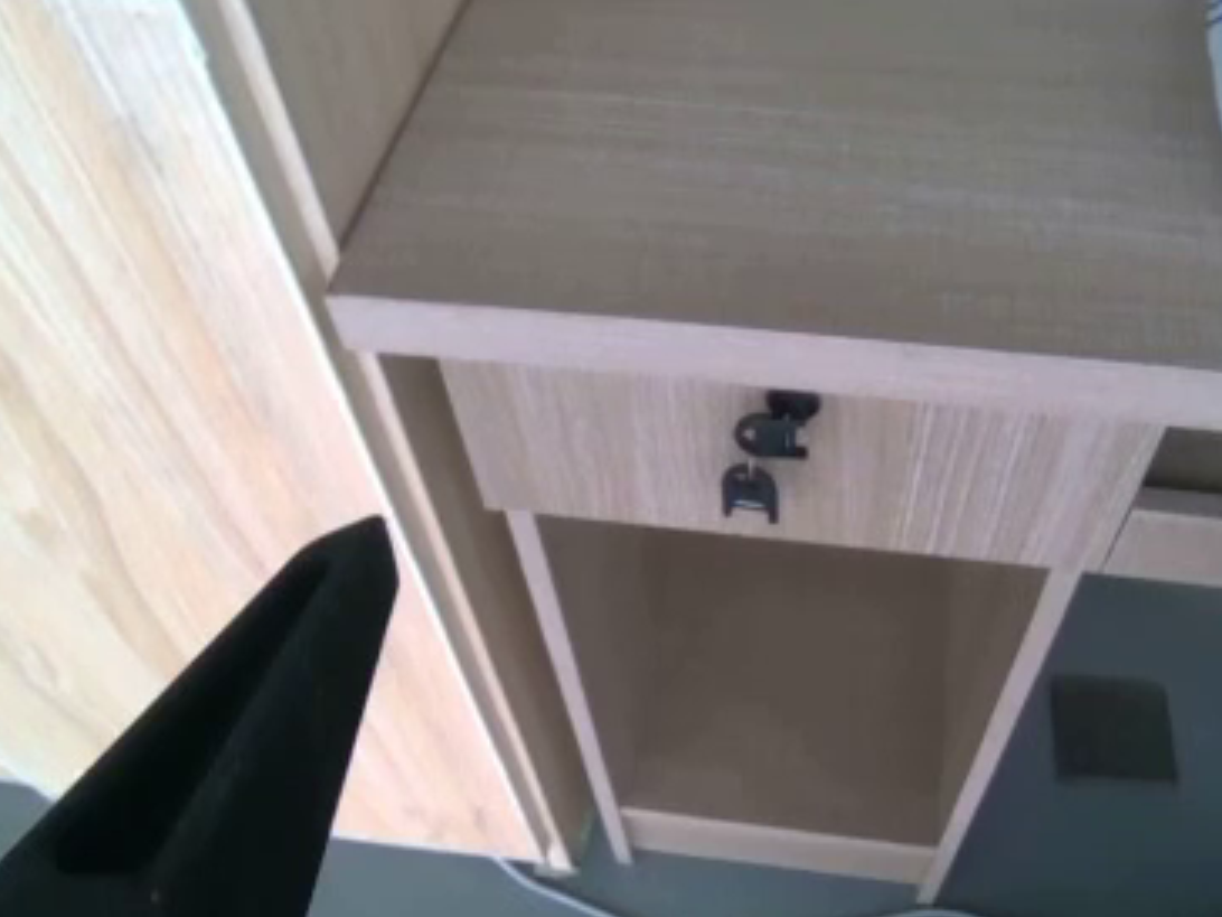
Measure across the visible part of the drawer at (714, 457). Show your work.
Actual span ≈ 28.9 cm
Endpoints: (465, 433), (1123, 498)
Span in pixels = √((1123 - 465)² + (498 - 433)²) = 661 px
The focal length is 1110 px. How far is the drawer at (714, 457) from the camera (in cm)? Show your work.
Depth = focal length · actual span / span in pixels = 1110 · 28.9 / 661 = 48.5 cm
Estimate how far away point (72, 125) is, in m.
0.372
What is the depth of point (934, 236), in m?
0.425
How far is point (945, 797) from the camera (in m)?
0.883
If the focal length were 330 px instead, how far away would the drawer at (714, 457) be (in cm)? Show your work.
Depth = focal length · actual span / span in pixels = 330 · 28.9 / 661 = 14.4 cm
